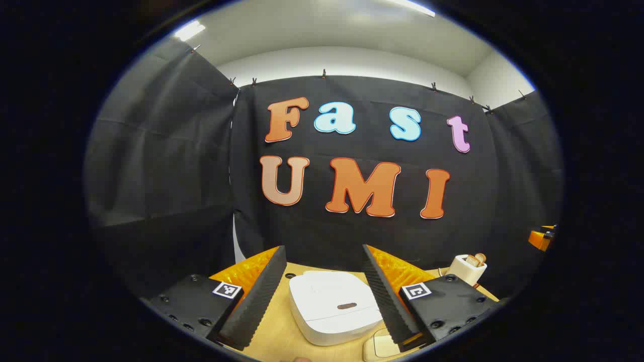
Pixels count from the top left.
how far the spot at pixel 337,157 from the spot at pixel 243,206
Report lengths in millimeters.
697
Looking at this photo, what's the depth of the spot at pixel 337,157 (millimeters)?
806
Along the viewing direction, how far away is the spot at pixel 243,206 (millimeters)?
959
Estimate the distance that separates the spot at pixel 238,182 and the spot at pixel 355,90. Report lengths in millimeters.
980
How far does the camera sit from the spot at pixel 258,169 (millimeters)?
927
